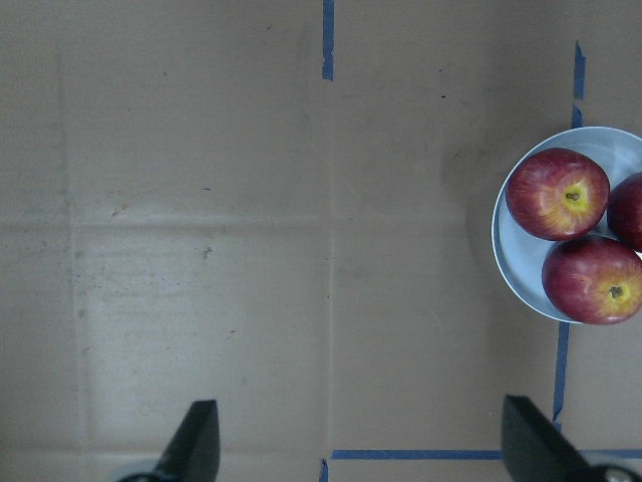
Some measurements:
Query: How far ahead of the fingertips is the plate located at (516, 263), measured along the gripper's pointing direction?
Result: 0.288 m
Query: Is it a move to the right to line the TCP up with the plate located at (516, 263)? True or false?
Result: true
